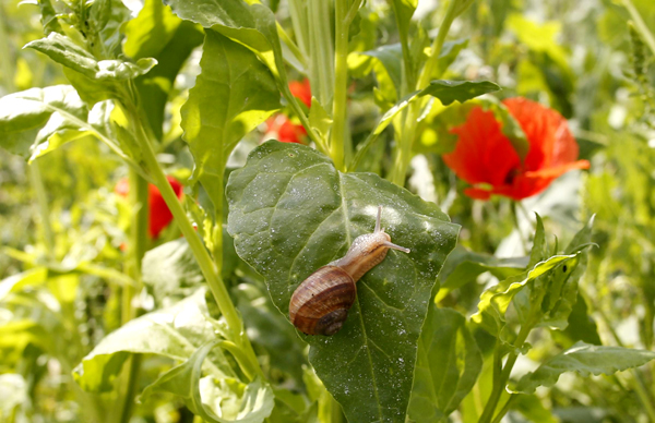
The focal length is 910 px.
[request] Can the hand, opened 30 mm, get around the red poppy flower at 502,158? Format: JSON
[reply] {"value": false}
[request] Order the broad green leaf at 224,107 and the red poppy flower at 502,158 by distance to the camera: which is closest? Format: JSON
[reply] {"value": "broad green leaf"}
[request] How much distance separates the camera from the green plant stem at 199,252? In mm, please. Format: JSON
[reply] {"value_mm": 305}
